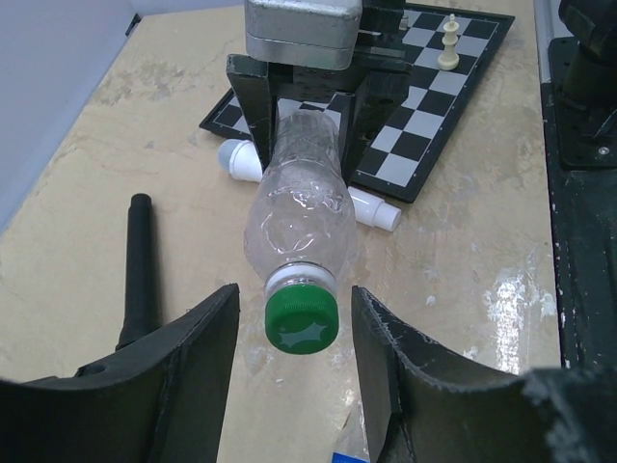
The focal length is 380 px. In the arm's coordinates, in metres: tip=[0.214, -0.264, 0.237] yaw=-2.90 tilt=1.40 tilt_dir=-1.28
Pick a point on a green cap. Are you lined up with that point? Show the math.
Green cap: pixel (301, 311)
Spot straight below the gripper: (293, 296)
Gap right in the image: about 0.005 m
Gap up in the image: about -0.008 m
Image right, in the arm's axes = (cos(yaw), sin(yaw)) = (cos(-2.90), sin(-2.90)) = (-0.971, -0.239)
Image up, in the arm's axes = (-sin(yaw), cos(yaw)) = (0.239, -0.971)
Move = gap right * image right + gap up * image up = 0.005 * (-0.971, -0.239) + (-0.008) * (0.239, -0.971) = (-0.007, 0.007) m
Goal = tip + move = (0.214, -0.264) + (-0.007, 0.007) = (0.207, -0.257) m
Distance to move = sqrt((-0.007)^2 + 0.007^2) = 0.010 m
Lined up (within 0.02 m)? 0.010 < 0.02, so yes
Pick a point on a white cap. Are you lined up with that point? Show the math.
White cap: pixel (238, 158)
Spot straight below the gripper: (293, 296)
Gap right in the image: about -0.125 m
Gap up in the image: about 0.249 m
Image right, in the arm's axes = (cos(yaw), sin(yaw)) = (cos(-2.90), sin(-2.90)) = (-0.971, -0.239)
Image up, in the arm's axes = (-sin(yaw), cos(yaw)) = (0.239, -0.971)
Move = gap right * image right + gap up * image up = -0.125 * (-0.971, -0.239) + 0.249 * (0.239, -0.971) = (0.181, -0.212) m
Goal = tip + move = (0.214, -0.264) + (0.181, -0.212) = (0.395, -0.476) m
Distance to move = sqrt(0.181^2 + (-0.212)^2) = 0.279 m
Lined up (within 0.02 m)? 0.279 >= 0.02, so no
